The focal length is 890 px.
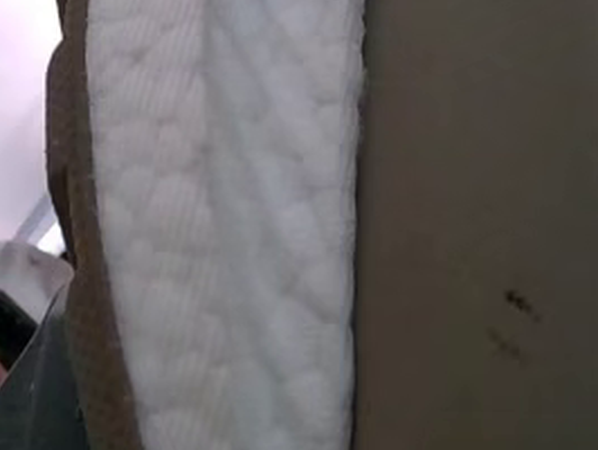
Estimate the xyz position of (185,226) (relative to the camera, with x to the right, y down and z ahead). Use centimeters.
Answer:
(-0.8, 0.0, 6.3)

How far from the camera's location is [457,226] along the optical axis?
2.49 inches

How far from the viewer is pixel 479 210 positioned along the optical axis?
0.064 meters

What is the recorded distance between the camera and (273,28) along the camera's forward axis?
69mm

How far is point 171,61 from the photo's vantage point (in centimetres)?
6.6

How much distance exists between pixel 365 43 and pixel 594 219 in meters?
0.021

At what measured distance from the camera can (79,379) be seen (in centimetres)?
6.2

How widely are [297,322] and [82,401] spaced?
16mm

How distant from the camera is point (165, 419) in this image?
0.058 m

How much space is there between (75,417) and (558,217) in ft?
0.125

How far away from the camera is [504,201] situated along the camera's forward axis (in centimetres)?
6.4

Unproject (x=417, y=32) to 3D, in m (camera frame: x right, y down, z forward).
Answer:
(0.009, -0.015, 0.071)

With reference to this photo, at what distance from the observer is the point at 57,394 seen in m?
0.067

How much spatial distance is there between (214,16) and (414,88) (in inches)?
0.63

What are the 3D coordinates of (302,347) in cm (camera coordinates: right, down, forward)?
(0.0, 0.8, 6.1)

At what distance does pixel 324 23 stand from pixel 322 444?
1.27 inches

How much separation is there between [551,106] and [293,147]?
19 mm

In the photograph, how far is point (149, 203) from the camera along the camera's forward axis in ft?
0.212
